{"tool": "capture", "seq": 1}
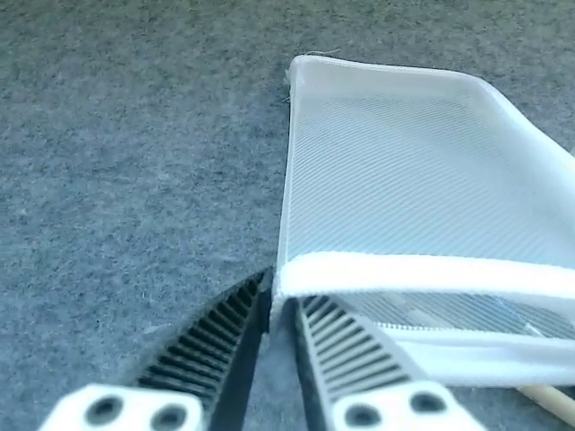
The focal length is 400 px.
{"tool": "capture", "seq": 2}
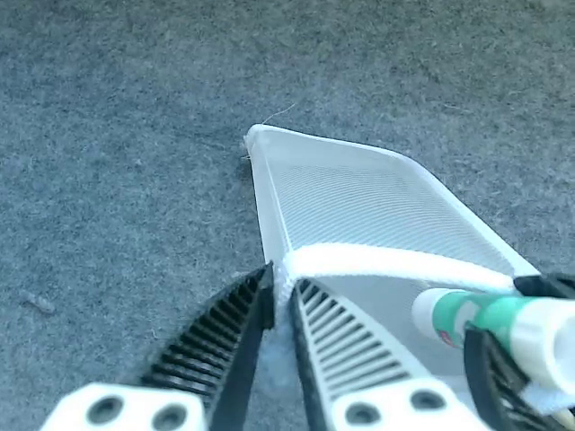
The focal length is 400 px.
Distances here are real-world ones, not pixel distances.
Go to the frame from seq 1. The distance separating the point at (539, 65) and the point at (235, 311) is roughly 0.306 m.
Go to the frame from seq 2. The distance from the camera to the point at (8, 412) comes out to 0.279 m.
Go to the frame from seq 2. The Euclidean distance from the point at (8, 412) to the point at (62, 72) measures 0.260 m.
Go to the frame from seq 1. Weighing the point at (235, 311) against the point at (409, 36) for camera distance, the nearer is the point at (235, 311).
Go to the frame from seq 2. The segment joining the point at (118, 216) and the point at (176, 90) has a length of 0.111 m.
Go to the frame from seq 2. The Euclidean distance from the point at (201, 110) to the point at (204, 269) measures 0.126 m.
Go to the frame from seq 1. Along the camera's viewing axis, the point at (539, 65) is 0.299 m out.
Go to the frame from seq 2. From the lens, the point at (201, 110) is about 0.324 m away.
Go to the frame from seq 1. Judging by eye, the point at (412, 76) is 0.277 m from the camera.
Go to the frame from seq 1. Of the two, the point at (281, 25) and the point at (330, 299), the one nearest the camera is the point at (330, 299).
